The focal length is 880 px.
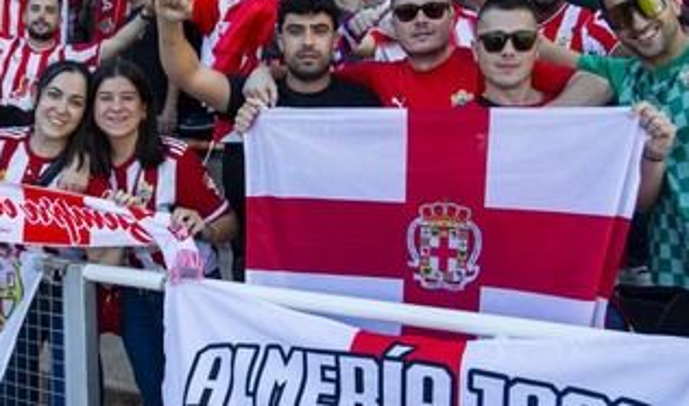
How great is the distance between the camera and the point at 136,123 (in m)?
3.23

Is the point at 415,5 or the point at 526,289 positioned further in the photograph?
the point at 415,5

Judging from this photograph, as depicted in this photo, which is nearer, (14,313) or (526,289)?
(526,289)

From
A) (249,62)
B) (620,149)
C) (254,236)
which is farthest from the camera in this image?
(249,62)

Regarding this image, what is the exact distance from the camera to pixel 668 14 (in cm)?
227

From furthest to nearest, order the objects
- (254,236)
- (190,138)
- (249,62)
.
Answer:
(190,138) > (249,62) > (254,236)

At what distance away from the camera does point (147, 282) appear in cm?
265

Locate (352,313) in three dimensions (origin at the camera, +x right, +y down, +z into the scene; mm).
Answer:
(22, 282, 2260)

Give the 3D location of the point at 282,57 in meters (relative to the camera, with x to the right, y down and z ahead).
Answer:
(-0.24, -0.57, 3.47)

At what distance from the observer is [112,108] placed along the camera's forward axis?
10.4 ft

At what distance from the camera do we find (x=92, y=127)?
129 inches

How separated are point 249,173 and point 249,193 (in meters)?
0.06

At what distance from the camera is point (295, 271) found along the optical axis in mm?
2740

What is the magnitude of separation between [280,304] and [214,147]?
1.78 meters

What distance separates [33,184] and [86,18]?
491 cm

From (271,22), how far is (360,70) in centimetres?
101

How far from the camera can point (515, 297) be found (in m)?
2.42

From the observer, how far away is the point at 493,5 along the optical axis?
258 cm

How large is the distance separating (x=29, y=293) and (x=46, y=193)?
13.4 inches

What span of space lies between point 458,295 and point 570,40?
186 centimetres

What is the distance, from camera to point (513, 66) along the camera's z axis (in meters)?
2.58

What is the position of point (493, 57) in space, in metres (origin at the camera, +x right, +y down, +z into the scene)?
(0.45, -0.43, 2.58)

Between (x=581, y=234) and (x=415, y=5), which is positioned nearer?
(x=581, y=234)
